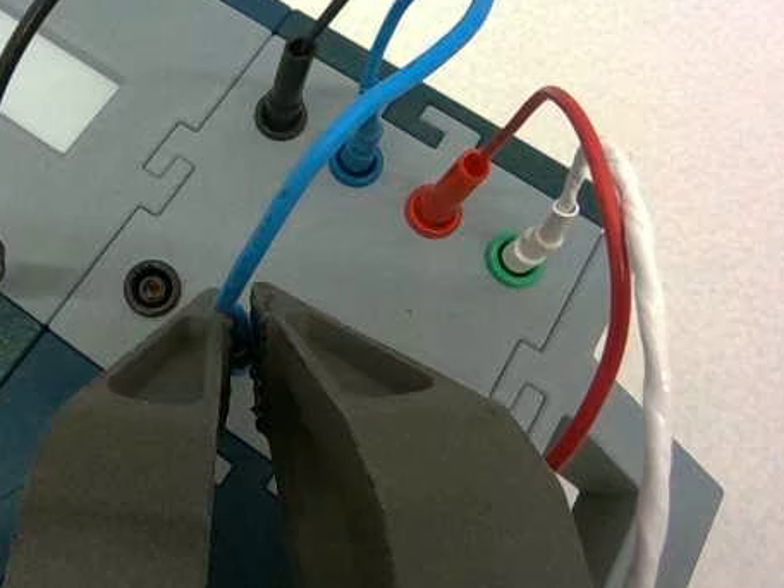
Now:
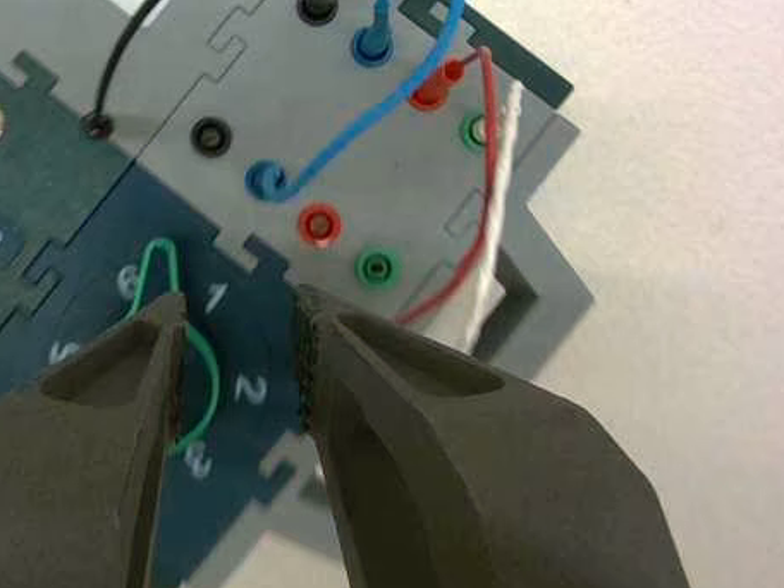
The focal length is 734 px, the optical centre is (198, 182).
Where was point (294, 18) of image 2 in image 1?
[253, 131]
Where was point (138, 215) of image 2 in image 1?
[50, 406]
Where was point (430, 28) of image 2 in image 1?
[426, 137]
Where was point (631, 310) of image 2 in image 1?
[728, 516]
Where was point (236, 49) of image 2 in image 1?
[181, 172]
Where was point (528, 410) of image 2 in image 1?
on the gripper
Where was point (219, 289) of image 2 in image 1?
hidden
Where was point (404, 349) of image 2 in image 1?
on the gripper
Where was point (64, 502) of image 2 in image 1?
on the gripper
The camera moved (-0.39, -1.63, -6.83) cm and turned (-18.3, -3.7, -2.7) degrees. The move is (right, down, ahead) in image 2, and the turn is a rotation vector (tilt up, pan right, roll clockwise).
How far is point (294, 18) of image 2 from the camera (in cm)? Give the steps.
In image 1: (253, 131)
Lens distortion: small
Corrected for the turn = (253, 131) rotated by (18.3, 3.7, 2.7) degrees = (316, -116)
Parallax in y = -116 - 18 = -134 px
Pixels from centre = -116 - 182 = -298 px
Depth = (focal length * move down - pixels from centre * move ahead) / parallax = (734 * (-1.63) - (-298) * (-6.83)) / (-134) = (-1196.42 - 2035.34) / (-134) = -3231.76 / (-134) = 24.1 cm
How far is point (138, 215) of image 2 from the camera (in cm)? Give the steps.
In image 1: (50, 406)
Lens distortion: small
Corrected for the turn = (50, 406) rotated by (18.3, 3.7, 2.7) degrees = (100, 158)
Parallax in y = 158 - 215 = -57 px
Pixels from centre = 158 - 182 = -24 px
Depth = (focal length * move down - pixels from centre * move ahead) / parallax = (734 * (-1.63) - (-24) * (-6.83)) / (-57) = (-1196.42 - 163.92) / (-57) = -1360.34 / (-57) = 23.9 cm
